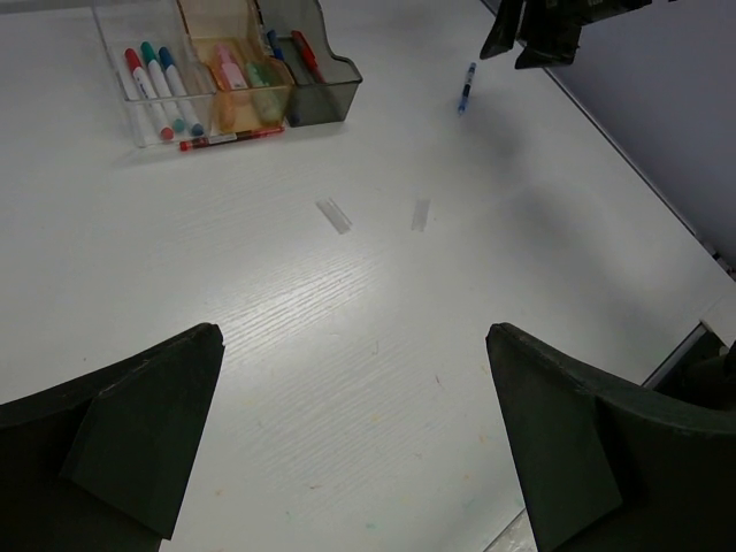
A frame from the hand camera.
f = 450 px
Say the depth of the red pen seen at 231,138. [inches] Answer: 19 inches.
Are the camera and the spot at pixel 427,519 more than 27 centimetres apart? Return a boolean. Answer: True
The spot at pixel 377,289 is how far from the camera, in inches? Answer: 18 inches.
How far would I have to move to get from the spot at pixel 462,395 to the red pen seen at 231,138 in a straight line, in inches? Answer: 14 inches.
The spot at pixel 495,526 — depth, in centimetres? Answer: 39 centimetres.
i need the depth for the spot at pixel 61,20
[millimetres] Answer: 484 millimetres.
